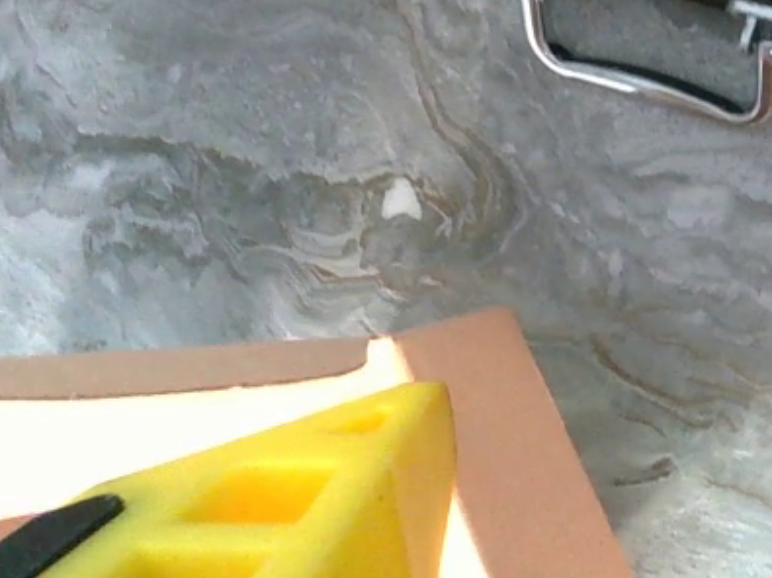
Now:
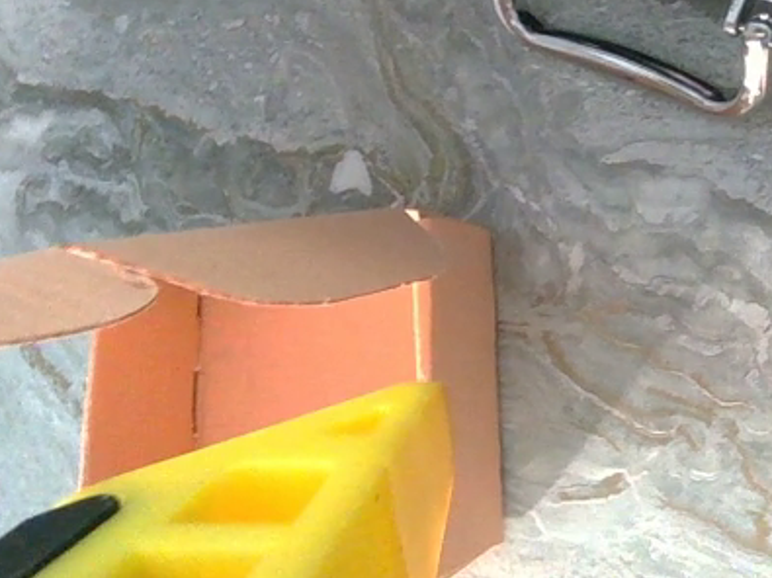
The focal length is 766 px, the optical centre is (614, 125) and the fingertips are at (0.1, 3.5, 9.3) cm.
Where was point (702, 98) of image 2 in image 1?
[721, 112]
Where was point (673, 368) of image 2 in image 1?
[710, 358]
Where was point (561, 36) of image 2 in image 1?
[589, 62]
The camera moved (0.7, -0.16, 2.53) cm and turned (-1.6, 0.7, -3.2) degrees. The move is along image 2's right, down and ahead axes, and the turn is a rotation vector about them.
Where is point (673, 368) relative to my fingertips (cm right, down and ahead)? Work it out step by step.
In image 1: (710, 358)
Lens distortion: small
Without the rotation = (710, 358) rotated by (1.6, -0.7, 3.2) degrees = (687, 339)
Disparity in y = 339 - 368 = -29 px
Pixels from centre = 339 - 125 = 214 px
Depth = (focal length * move down - pixels from centre * move ahead) / disparity = (766 * (-0.16) - 214 * 2.53) / (-29) = (-122.56 - 541.42) / (-29) = -663.98 / (-29) = 22.9 cm
Right of the camera = (x - centre x) * depth / focal length = (673 - 614) * 22.9 / 766 = 1.8 cm
Down from the camera = (y - centre y) * depth / focal length = (368 - 125) * 22.9 / 766 = 7.3 cm
Offset = (right, down, depth) - fingertips = (1.8, 7.3, 22.9) - (0.1, 3.5, 9.3) = (1.7, 3.8, 13.6) cm
Between the fingers? no
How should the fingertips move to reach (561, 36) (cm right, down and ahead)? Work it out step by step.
In image 1: (589, 62)
Lens distortion: small
Without the rotation = (589, 62) rotated by (1.6, -0.7, 3.2) degrees = (584, 39)
Disparity in x = 584 - 561 = 23 px
Pixels from centre = 584 - 614 = -30 px
Depth = (focal length * move right - pixels from centre * move ahead) / disparity = (766 * 0.7 - (-30) * 2.53) / 23 = (536.2 - (-75.9)) / 23 = 612.1 / 23 = 26.6 cm
Right of the camera = (x - centre x) * depth / focal length = (561 - 614) * 26.6 / 766 = -1.8 cm
Down from the camera = (y - centre y) * depth / focal length = (36 - 125) * 26.6 / 766 = -3.1 cm
Offset = (right, down, depth) - fingertips = (-1.8, -3.1, 26.6) - (0.1, 3.5, 9.3) = (-1.9, -6.6, 17.3) cm
Between the fingers? no
